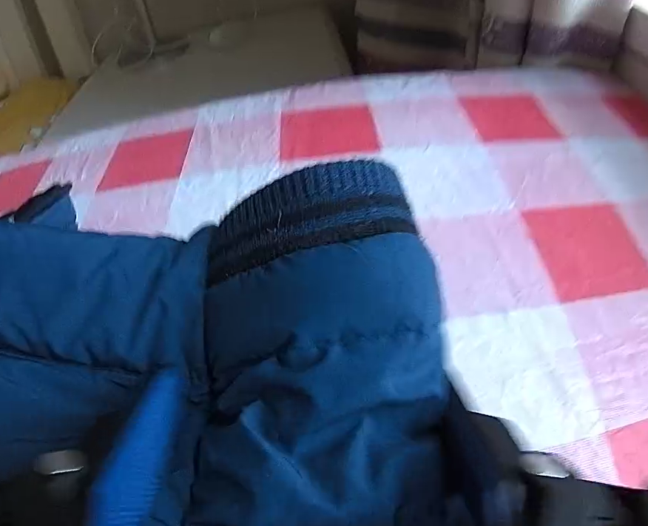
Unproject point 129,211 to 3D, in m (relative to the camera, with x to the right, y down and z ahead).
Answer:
(-0.108, -0.029, 0.238)

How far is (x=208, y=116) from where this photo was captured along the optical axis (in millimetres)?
298

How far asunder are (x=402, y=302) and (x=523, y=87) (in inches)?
9.99

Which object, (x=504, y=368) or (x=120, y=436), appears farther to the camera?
(x=504, y=368)

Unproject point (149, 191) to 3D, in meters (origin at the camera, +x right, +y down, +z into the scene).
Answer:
(-0.101, -0.042, 0.249)

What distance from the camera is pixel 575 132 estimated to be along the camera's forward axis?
0.815 ft

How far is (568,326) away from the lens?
162 millimetres

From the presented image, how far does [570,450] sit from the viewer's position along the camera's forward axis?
0.130 metres

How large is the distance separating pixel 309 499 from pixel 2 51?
1174mm

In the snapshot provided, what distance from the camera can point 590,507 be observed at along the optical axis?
63 mm

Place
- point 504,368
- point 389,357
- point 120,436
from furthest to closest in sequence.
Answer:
point 504,368 > point 389,357 > point 120,436

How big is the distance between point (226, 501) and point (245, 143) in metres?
0.218

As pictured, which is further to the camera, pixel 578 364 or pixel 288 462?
pixel 578 364

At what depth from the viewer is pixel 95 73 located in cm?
83.2

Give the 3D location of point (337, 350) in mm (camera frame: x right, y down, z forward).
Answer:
(3, 21, 109)

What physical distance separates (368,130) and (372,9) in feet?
1.620

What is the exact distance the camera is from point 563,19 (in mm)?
278

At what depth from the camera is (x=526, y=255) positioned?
189 mm

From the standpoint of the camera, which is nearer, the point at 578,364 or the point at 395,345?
the point at 395,345

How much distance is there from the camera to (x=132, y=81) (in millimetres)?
748

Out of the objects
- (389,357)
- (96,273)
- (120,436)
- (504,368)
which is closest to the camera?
(120,436)

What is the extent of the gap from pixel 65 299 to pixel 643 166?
11.77 inches

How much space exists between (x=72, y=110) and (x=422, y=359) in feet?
2.734
